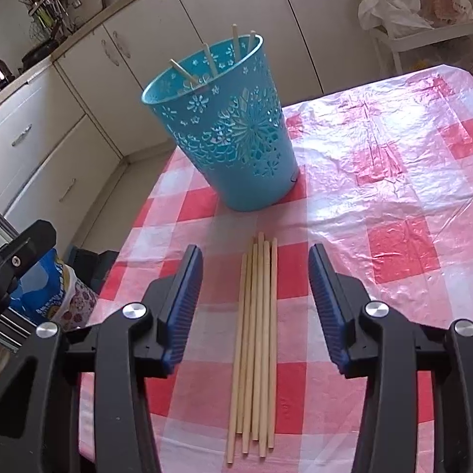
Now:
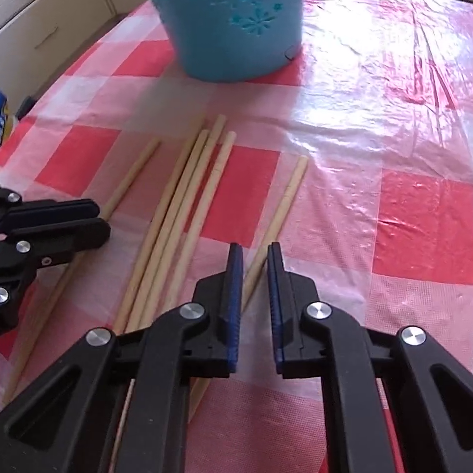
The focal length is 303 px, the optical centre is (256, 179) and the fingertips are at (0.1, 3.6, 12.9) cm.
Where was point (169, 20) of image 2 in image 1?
[214, 181]
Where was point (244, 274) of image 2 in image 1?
[308, 309]
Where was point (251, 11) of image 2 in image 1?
[264, 164]
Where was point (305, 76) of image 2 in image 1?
[307, 190]
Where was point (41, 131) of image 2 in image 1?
[138, 270]
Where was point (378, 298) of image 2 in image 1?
[383, 295]
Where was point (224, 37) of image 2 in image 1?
[252, 183]
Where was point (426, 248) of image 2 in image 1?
[402, 261]
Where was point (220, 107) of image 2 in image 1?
[262, 226]
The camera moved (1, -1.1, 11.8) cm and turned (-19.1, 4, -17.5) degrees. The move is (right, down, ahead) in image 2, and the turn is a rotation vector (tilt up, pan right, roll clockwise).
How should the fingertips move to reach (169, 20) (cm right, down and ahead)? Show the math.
Same point in image 1: (214, 181)
Lens distortion: too large to triangulate
Estimated depth ≈ 17.1 cm
Right of the camera ≈ -5.6 cm
Down from the camera ≈ -10.3 cm
Offset = (right, down, depth) - fingertips = (-5.6, -10.3, 17.1) - (0.1, 3.6, 12.9) = (-5.7, -13.9, 4.2) cm
Between the fingers? no
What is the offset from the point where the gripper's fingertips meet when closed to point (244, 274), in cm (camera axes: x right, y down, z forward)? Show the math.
Same point in image 1: (308, 309)
Lens distortion: too large to triangulate
Estimated depth ≈ 12.8 cm
Right of the camera ≈ -0.5 cm
Down from the camera ≈ 4.2 cm
Offset = (right, down, depth) - fingertips = (-0.5, 4.2, 12.8) - (0.1, 3.6, 12.9) = (-0.6, 0.6, -0.1) cm
Between the fingers? yes
